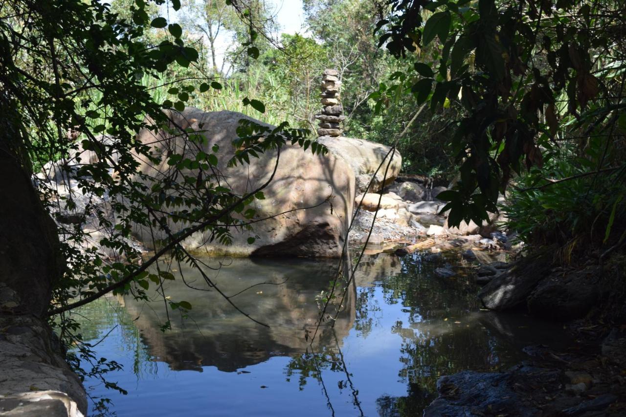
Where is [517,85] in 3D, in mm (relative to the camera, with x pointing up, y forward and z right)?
(647, 3176, 1077)

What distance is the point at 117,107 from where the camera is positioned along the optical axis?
309 cm

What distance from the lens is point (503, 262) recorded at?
8.88 meters

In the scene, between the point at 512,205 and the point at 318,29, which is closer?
the point at 512,205

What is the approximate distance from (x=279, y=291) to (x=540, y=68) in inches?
300

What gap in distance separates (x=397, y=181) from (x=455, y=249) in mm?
7557

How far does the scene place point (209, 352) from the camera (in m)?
4.96

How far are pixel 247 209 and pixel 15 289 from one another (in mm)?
1297

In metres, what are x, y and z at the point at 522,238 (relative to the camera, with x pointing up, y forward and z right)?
(-0.35, 6.99, 2.43)

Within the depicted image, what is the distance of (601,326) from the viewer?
207 inches

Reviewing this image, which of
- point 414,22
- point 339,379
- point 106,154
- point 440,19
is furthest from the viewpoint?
point 339,379

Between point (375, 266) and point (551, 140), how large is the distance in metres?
7.19

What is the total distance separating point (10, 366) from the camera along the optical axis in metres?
2.37

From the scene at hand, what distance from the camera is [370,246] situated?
36.1 ft

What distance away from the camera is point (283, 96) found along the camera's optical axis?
59.6ft

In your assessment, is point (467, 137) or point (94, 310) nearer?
point (467, 137)

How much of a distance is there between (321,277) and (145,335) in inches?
118

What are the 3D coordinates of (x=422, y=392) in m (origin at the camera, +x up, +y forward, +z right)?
(-1.29, 4.21, 0.77)

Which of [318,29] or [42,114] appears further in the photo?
[318,29]

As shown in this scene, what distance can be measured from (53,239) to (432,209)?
39.2 ft

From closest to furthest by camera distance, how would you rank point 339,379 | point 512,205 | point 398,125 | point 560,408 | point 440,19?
1. point 440,19
2. point 560,408
3. point 339,379
4. point 512,205
5. point 398,125

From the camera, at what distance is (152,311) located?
6199 mm

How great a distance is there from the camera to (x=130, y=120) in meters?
3.13
